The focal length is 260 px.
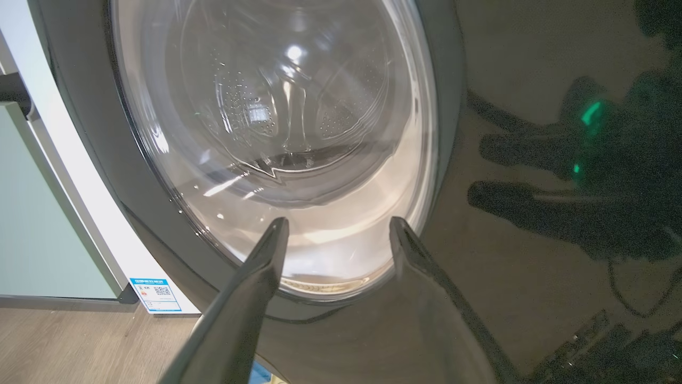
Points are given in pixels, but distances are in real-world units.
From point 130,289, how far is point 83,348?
0.462 ft

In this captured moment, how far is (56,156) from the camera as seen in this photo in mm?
322

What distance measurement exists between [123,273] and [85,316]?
0.665ft

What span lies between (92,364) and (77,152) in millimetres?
436

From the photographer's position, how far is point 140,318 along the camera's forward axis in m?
0.55

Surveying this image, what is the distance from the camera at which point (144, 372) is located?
463 millimetres

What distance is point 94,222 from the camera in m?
0.38

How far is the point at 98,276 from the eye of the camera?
449mm

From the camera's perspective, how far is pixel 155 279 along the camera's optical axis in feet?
1.51

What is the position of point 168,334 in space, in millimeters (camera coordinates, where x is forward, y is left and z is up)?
(522, 352, -304)

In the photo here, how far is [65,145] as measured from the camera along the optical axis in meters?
0.30

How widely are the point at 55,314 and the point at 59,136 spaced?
0.51 metres

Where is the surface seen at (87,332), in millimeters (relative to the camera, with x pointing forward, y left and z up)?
(513, 528, -303)

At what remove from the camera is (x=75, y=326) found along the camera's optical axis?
52.1cm
